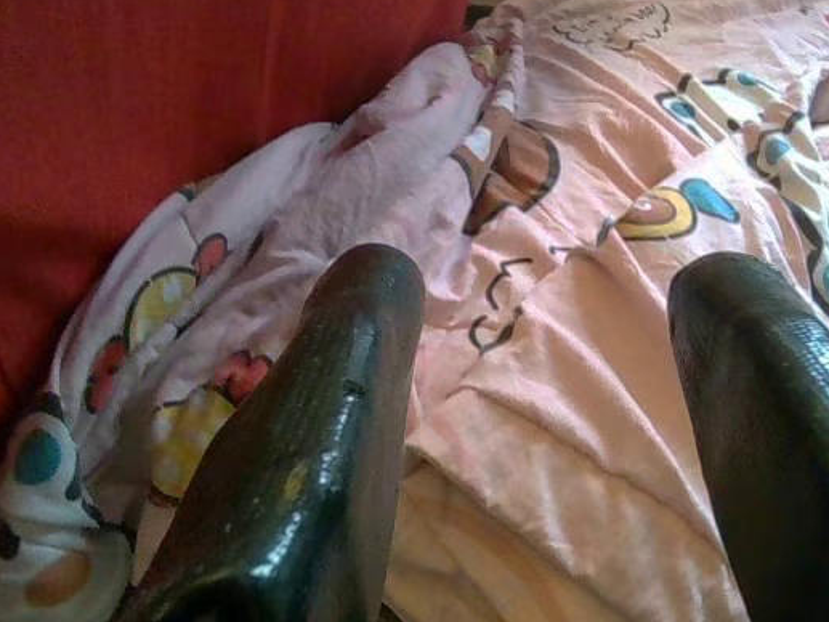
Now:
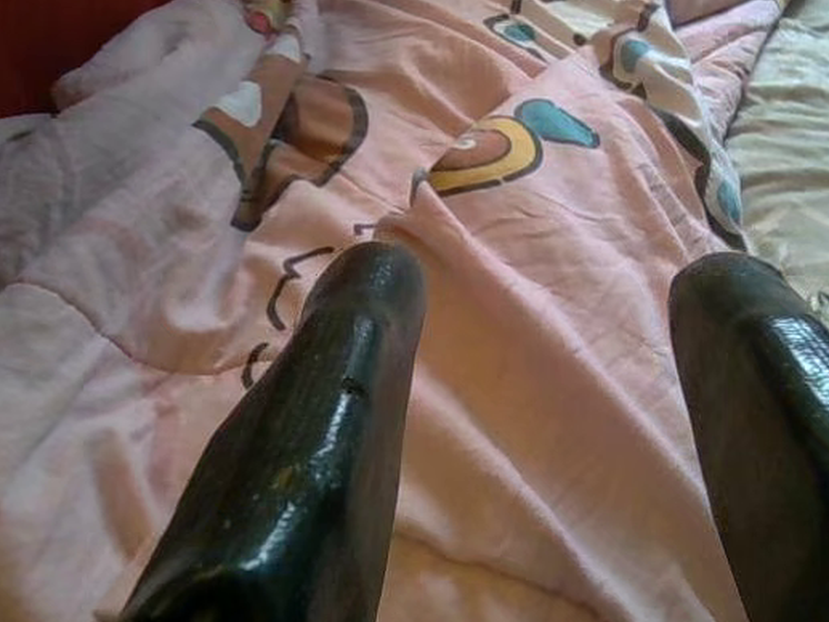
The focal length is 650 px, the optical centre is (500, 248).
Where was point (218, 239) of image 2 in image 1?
[456, 238]
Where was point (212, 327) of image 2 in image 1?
[450, 298]
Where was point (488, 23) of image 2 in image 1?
[658, 98]
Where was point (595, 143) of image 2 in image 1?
[736, 220]
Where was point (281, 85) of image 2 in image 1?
[501, 131]
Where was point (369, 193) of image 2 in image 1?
[559, 223]
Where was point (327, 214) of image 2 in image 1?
[530, 234]
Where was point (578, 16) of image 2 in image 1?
[733, 102]
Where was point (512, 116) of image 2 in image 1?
[677, 189]
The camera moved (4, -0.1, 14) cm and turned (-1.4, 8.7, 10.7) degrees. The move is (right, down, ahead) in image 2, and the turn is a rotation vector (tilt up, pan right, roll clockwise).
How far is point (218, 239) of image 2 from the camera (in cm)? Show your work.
Match in image 1: (456, 238)
Lens distortion: small
With the camera's turn undone = (456, 238) rotated by (1.4, -8.7, -10.7) degrees = (353, 240)
Shift in x = 353 − 218 = 135 px
Pixels from centre = 353 − 500 = -147 px
Depth = (focal length × move right − pixels from centre × move ahead) ÷ shift = (650 × 4 − (-147) × 14) ÷ 135 = (2600 − (-2058)) ÷ 135 = 4658 ÷ 135 = 34.5 cm
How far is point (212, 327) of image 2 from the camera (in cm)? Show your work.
Match in image 1: (450, 298)
Lens distortion: small
With the camera's turn undone = (450, 298) rotated by (1.4, -8.7, -10.7) degrees = (359, 301)
Shift in x = 359 − 212 = 147 px
Pixels from centre = 359 − 500 = -141 px
Depth = (focal length × move right − pixels from centre × move ahead) ÷ shift = (650 × 4 − (-141) × 14) ÷ 147 = (2600 − (-1974)) ÷ 147 = 4574 ÷ 147 = 31.1 cm
